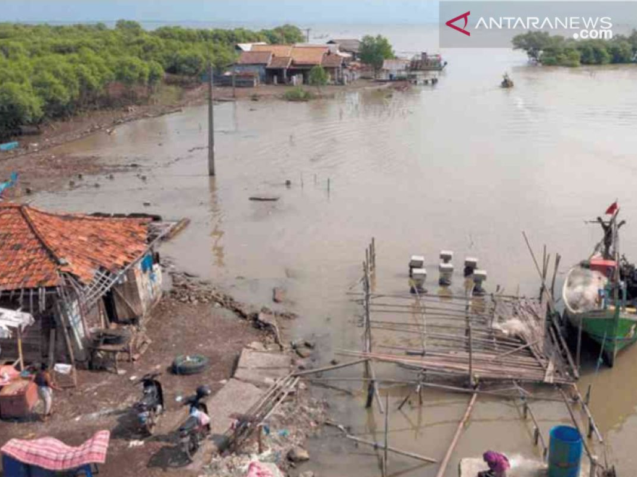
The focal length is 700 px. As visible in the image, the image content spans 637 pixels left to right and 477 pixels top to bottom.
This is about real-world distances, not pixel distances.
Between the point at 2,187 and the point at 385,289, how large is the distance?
15.8 meters

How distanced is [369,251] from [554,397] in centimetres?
738

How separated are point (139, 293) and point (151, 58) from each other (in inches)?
1784

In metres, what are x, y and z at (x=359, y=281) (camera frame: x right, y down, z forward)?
(1.07, 1.12, 18.30)

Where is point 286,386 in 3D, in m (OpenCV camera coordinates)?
(-0.55, 2.53, 11.93)

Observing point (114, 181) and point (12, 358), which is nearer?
point (12, 358)

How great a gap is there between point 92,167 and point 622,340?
24.7 m

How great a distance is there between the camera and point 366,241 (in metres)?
21.5

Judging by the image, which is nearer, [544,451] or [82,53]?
[544,451]

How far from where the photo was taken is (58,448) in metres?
9.27

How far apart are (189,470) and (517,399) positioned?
6167 mm

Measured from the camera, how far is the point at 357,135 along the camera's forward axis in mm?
39264

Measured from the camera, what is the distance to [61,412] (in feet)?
37.2

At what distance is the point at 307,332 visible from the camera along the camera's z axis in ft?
50.8

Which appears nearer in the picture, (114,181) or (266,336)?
(266,336)

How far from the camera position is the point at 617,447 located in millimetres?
11764

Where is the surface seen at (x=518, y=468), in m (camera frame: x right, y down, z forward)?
(2.75, 3.16, 9.53)

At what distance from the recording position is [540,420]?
12.2 metres

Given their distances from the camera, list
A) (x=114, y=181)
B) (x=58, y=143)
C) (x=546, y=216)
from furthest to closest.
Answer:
1. (x=58, y=143)
2. (x=114, y=181)
3. (x=546, y=216)

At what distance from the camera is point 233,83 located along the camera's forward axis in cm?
5634

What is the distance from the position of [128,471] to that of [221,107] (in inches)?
1676

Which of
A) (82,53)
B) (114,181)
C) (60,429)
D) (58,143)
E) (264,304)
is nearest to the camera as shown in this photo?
(60,429)

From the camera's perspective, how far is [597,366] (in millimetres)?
13884
